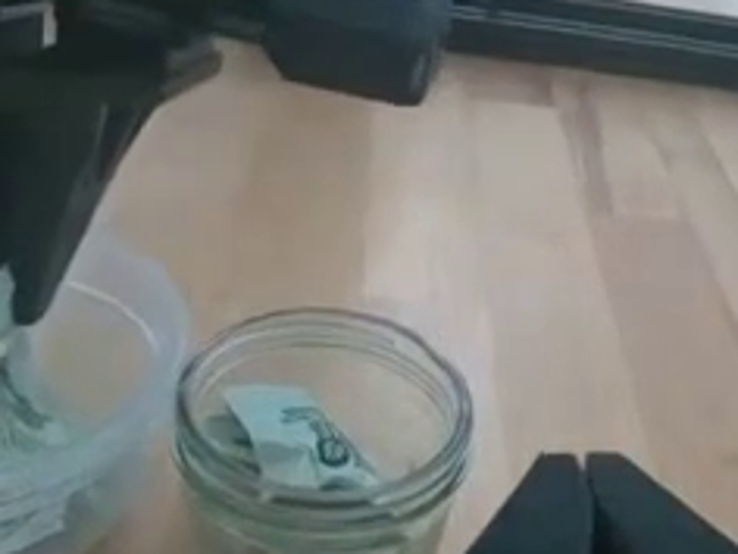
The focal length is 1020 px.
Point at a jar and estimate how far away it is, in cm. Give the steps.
Position in the image: (317, 552)
Edge pixels: (179, 469), (464, 469)
Span in pixels = 464 - 179 = 285 px
Physical span ≈ 6.4 cm
Depth = focal length * physical span / span in pixels = 1020 * 6.4 / 285 = 22.9 cm
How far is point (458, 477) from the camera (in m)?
0.24
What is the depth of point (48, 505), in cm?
21.2
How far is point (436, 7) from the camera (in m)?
0.21
